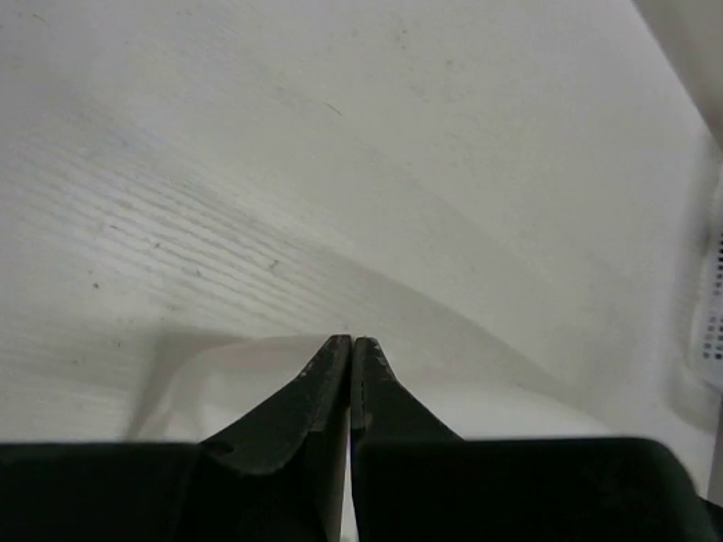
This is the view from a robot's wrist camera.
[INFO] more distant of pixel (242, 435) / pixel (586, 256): Pixel (586, 256).
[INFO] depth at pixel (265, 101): 25.2 cm.
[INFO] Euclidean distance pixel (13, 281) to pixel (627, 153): 49.3 cm.
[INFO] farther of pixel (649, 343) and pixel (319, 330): Pixel (649, 343).
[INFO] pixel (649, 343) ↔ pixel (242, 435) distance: 55.7 cm.
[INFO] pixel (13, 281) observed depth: 18.9 cm.
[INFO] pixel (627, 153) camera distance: 49.5 cm.
